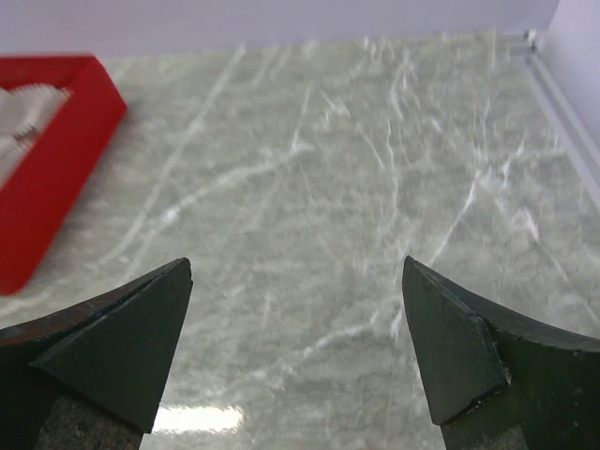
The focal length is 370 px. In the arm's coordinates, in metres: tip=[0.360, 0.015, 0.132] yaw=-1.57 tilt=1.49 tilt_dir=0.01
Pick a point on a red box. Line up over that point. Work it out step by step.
Red box: pixel (40, 191)
Where the gripper would land: (318, 357)
Error right in the image ~ -0.234 m
Error up in the image ~ 0.130 m
Image right, in the arm's axes = (cos(yaw), sin(yaw)) = (cos(-1.57), sin(-1.57)) = (0.001, -1.000)
Image up, in the arm's axes = (-sin(yaw), cos(yaw)) = (1.000, 0.001)
Move = error right * image right + error up * image up = -0.234 * (0.001, -1.000) + 0.130 * (1.000, 0.001) = (0.130, 0.234) m
New position = tip + move = (0.360, 0.015) + (0.130, 0.234) = (0.490, 0.249) m
Distance to move = sqrt(0.130**2 + 0.234**2) = 0.268 m
Lined up before moving (within 0.02 m)? 0.268 >= 0.02, so no
